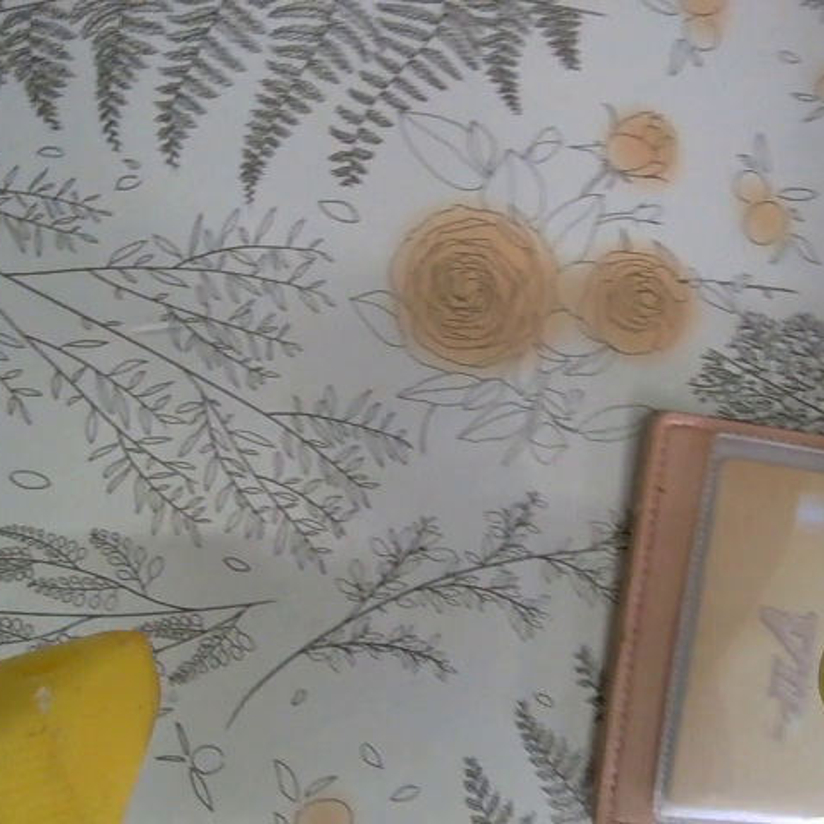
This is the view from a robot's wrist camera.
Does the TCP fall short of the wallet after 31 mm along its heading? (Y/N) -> Y
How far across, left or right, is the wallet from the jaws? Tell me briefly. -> Just about 73 mm right.
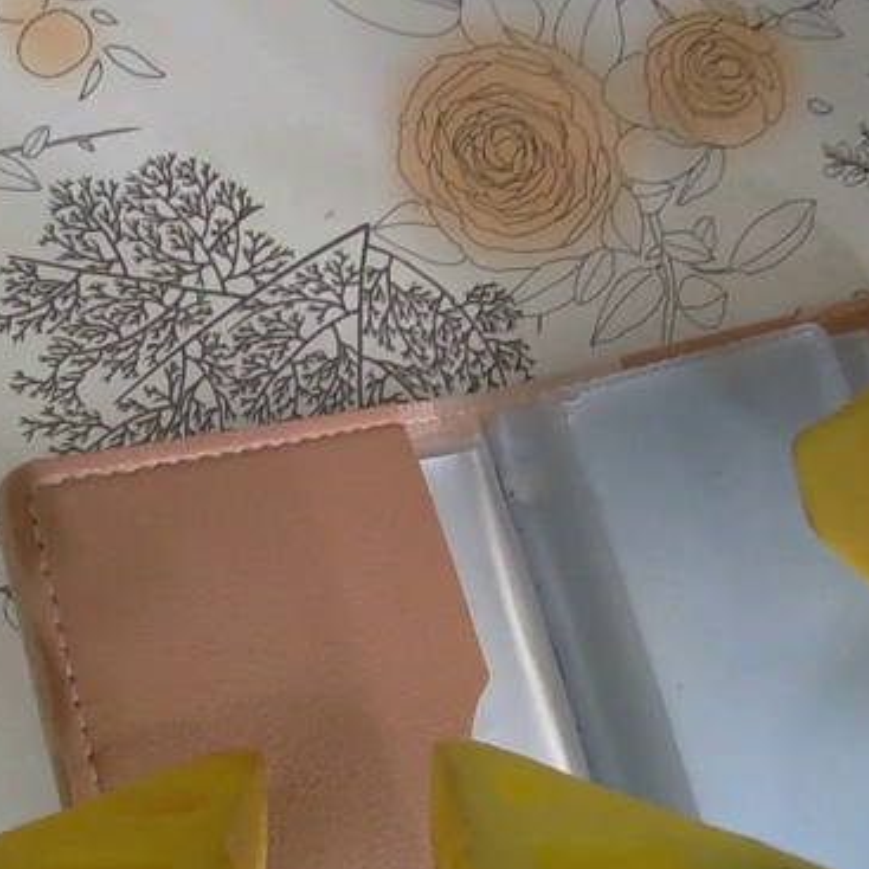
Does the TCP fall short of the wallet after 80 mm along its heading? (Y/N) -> N
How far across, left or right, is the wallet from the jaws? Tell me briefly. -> Just about 37 mm right.
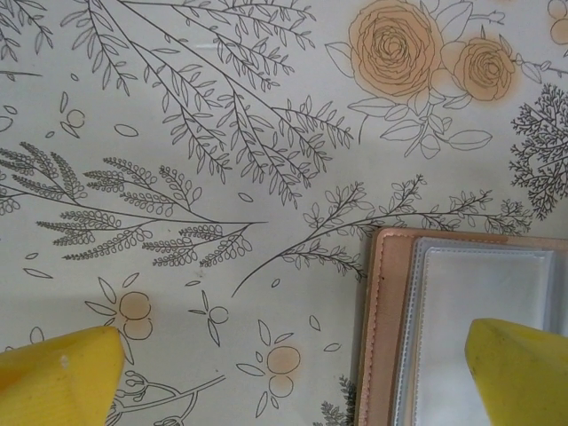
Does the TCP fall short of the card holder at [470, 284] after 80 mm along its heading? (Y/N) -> N
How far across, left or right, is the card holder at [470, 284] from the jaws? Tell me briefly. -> Just about 74 mm right.
